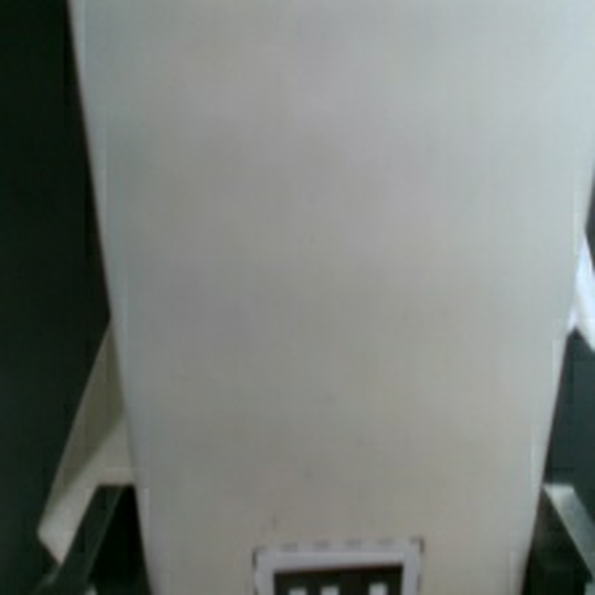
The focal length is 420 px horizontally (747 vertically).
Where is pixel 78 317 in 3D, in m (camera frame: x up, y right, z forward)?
(-0.007, -0.120, 0.226)

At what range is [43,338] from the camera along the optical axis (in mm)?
227

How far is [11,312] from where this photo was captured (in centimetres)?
22.2

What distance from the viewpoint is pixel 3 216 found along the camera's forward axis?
210mm

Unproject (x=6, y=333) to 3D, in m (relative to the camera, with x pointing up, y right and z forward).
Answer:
(-0.012, -0.157, 0.224)

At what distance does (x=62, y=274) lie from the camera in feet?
0.720

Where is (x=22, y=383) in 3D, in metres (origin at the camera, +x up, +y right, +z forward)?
(-0.028, -0.154, 0.231)

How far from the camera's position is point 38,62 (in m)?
0.195

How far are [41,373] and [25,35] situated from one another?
101 millimetres

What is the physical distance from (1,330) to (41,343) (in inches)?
0.79

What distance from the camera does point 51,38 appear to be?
0.193 meters

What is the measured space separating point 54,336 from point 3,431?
0.156ft

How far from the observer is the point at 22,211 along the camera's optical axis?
210 mm

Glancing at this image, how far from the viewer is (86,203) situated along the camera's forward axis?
8.34 inches

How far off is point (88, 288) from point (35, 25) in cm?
7.5

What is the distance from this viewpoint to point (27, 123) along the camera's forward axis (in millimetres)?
201
